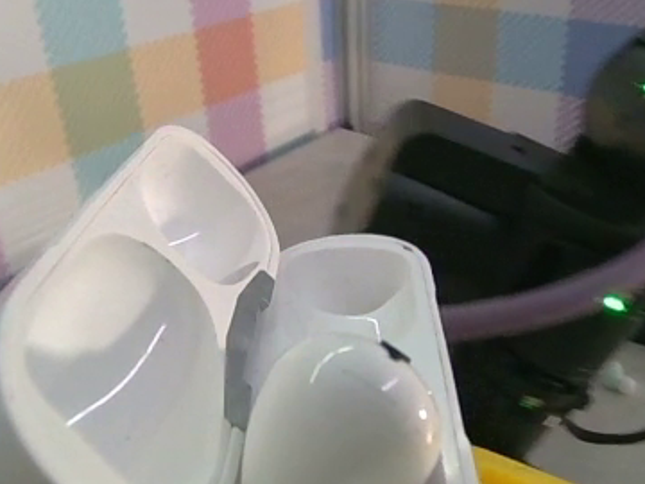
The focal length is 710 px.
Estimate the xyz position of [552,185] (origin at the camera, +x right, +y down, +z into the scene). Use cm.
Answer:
(7.8, -1.9, 23.6)

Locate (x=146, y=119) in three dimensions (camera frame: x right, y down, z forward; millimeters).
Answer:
(-185, -129, 742)

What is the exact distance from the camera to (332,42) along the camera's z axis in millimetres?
950

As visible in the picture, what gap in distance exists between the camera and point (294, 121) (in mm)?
930

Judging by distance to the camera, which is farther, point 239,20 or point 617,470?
point 239,20

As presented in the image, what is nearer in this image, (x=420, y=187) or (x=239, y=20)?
(x=420, y=187)

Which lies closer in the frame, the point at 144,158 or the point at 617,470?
the point at 144,158

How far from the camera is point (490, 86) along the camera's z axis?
2.847ft

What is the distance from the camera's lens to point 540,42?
31.58 inches

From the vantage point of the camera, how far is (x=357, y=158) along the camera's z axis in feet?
2.806

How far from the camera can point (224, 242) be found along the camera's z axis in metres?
0.086

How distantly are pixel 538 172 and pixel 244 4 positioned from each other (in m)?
0.640

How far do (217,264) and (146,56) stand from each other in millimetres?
685

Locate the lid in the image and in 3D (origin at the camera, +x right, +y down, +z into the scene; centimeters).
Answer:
[101,346], at (-1.8, 0.9, 6.0)

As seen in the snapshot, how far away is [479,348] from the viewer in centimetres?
28.4

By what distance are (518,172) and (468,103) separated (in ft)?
2.262

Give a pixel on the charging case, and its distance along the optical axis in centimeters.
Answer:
(448, 407), 6.5 centimeters

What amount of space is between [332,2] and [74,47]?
39.0 centimetres

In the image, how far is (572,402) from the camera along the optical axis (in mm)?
280
